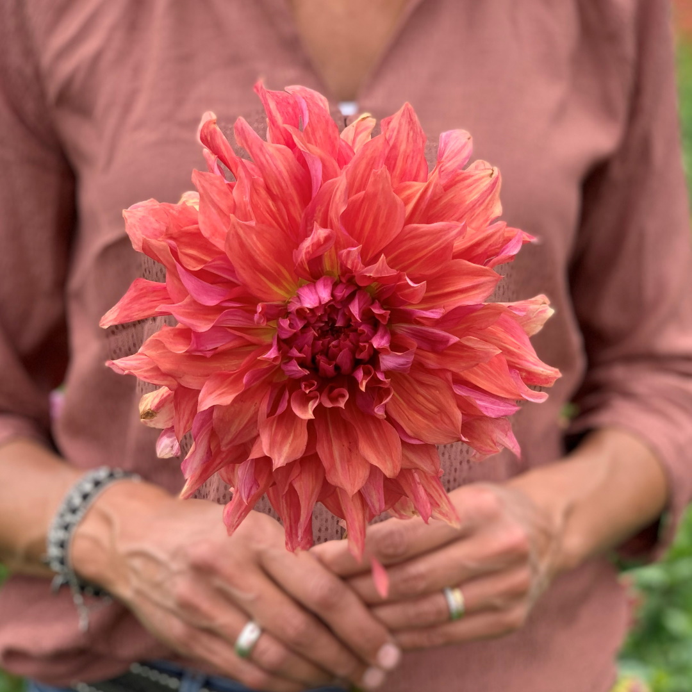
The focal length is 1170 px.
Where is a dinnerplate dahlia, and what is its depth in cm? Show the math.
Location: (329, 316)
Edge pixels: (312, 91), (357, 554)
Size in pixels = sqrt((357 - 312)^2 + (554 - 91)^2) = 465 px
Physical size: about 21.0 cm
Distance from the camera = focal length * physical size / size in pixels = 1170 * 21.0 / 465 = 52.8 cm
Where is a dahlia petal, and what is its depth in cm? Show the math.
Location: (277, 172)
Edge pixels: (239, 118), (303, 209)
Size in pixels = sqrt((303 - 239)^2 + (209 - 118)^2) = 111 px
Physical size: about 5.0 cm
Distance from the camera = focal length * physical size / size in pixels = 1170 * 5.0 / 111 = 52.7 cm
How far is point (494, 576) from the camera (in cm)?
78.1
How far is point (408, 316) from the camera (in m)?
0.53
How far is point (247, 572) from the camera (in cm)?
74.1
